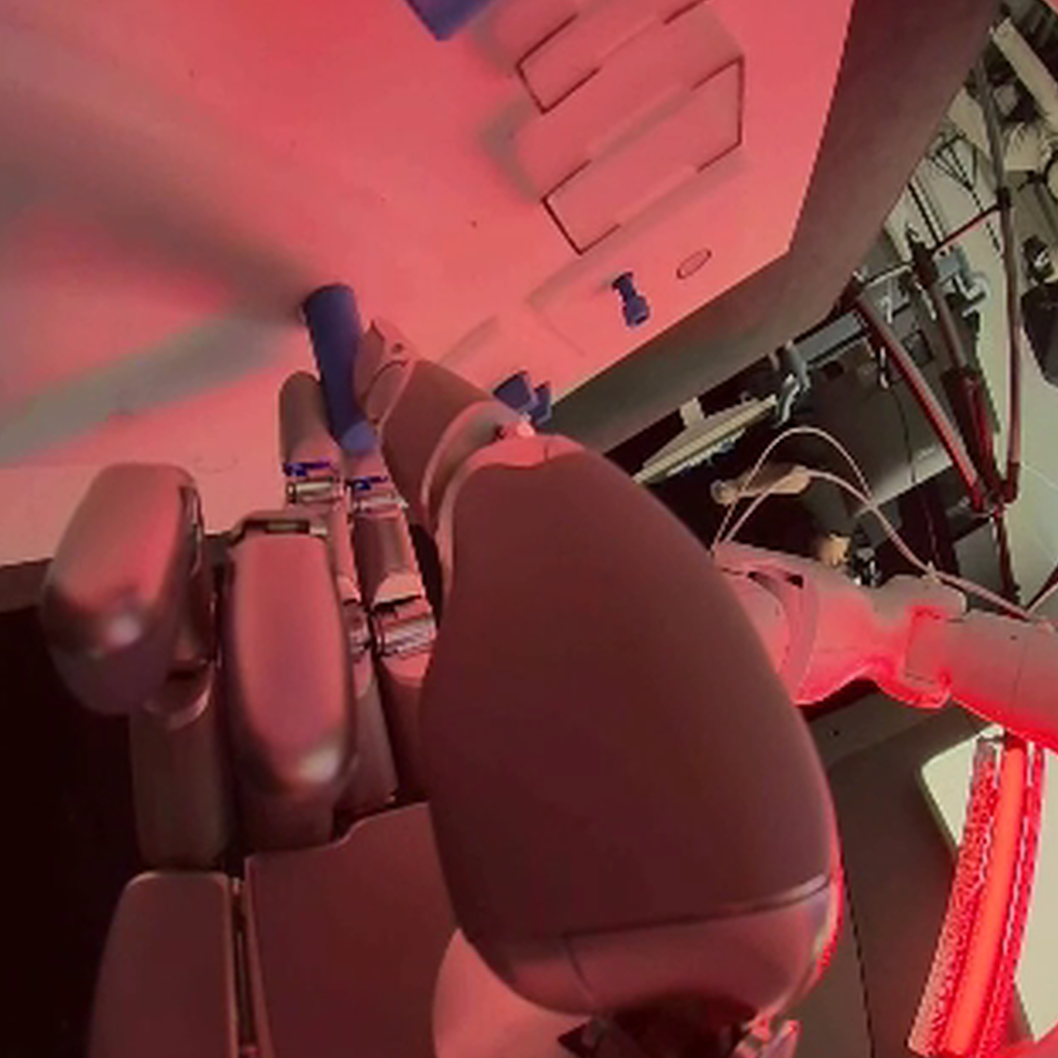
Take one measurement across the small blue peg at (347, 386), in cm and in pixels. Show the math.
Real size ~ 4.5 cm
Opposite edges: (324, 286), (363, 452)
Size in pixels = sqrt((363 - 324)**2 + (452 - 286)**2) = 171 px
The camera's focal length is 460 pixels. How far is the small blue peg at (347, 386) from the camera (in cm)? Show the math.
Depth = focal length * real size / size in pixels = 460 * 4.5 / 171 = 12.1 cm
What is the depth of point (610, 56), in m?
0.086
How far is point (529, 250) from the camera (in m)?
0.168
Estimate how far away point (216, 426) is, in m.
0.173
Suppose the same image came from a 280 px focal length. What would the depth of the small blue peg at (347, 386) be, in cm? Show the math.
Depth = focal length * real size / size in pixels = 280 * 4.5 / 171 = 7.4 cm
